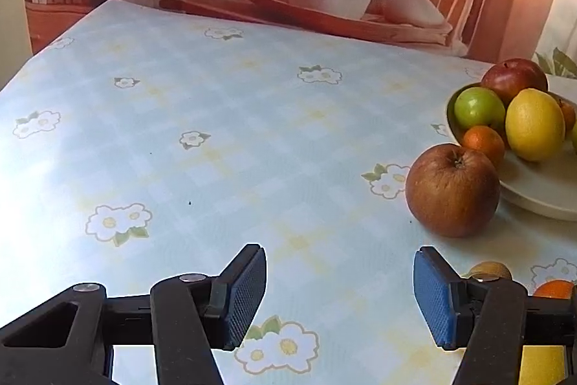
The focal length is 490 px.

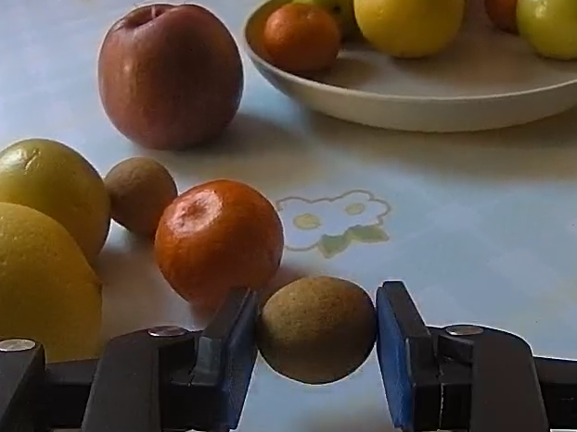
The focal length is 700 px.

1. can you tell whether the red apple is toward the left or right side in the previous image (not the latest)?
Right.
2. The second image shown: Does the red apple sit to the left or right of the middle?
Left.
